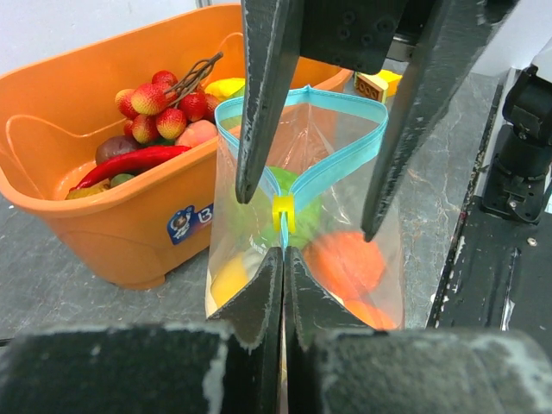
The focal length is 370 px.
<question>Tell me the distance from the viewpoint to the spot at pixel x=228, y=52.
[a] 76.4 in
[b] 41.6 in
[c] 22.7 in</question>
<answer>[c] 22.7 in</answer>
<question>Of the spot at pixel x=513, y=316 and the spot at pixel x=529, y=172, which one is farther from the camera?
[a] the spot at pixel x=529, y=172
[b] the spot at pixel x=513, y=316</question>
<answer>[a] the spot at pixel x=529, y=172</answer>
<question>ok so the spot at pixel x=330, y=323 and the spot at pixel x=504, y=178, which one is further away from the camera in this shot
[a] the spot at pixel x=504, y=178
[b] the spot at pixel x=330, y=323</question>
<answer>[a] the spot at pixel x=504, y=178</answer>
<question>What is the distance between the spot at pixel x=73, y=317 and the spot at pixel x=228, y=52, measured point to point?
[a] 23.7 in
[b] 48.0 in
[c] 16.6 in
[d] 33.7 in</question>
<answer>[c] 16.6 in</answer>
